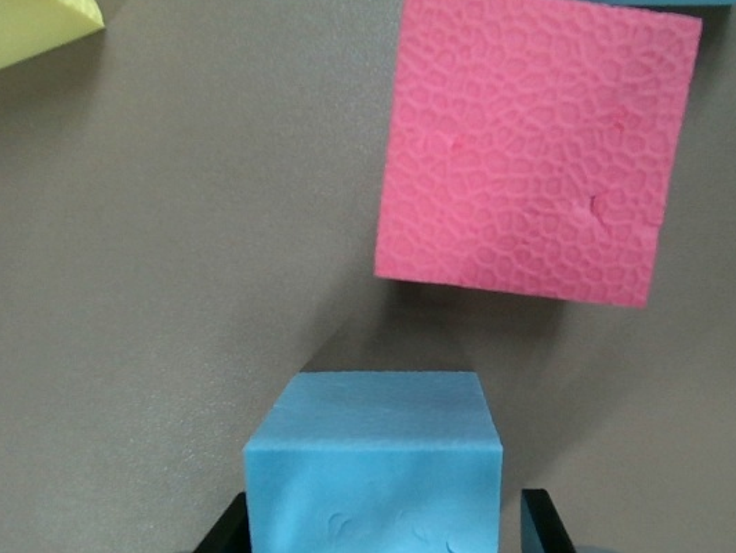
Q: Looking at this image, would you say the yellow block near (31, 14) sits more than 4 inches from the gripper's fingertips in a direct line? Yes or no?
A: Yes
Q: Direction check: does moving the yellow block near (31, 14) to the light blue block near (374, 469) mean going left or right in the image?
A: Right
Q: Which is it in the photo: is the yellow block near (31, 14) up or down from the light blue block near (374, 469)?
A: Up
